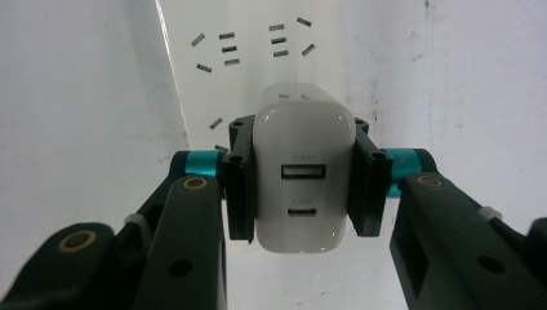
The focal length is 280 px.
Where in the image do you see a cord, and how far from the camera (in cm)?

Can't see any cord

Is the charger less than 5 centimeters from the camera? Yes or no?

No

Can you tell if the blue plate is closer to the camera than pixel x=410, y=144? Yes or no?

Not in view

